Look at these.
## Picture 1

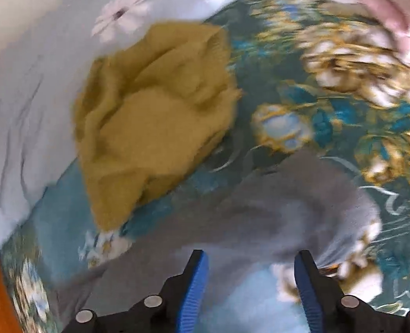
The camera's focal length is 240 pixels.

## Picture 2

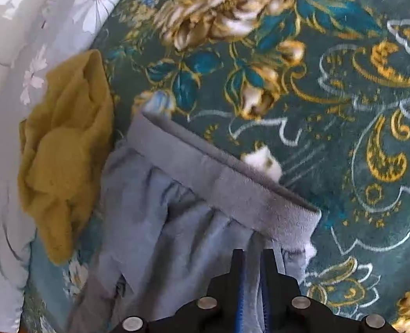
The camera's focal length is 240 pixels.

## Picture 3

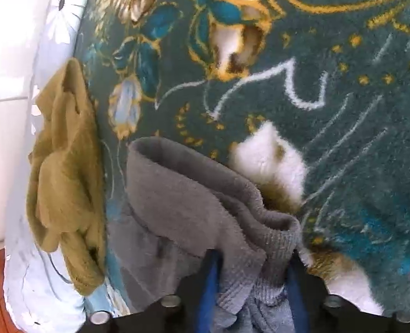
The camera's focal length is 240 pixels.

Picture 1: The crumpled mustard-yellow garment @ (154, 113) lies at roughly 33 centimeters from the camera.
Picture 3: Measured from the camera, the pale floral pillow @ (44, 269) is 66 centimeters away.
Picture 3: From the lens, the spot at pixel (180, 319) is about 7 centimeters away.
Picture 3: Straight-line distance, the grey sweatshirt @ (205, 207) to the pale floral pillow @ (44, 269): 85 centimeters.
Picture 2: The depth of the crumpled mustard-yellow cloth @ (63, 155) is 32 centimeters.
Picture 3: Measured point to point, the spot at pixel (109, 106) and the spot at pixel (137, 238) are 17 centimeters apart.
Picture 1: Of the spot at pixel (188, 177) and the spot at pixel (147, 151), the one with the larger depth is the spot at pixel (188, 177).
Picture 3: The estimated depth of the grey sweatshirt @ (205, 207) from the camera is 12 centimeters.
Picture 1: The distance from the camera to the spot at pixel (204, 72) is 39 centimeters.
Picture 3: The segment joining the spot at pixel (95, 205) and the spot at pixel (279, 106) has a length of 27 centimeters.
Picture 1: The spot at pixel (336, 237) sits 20 centimeters from the camera.
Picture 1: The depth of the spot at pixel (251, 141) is 34 centimeters.
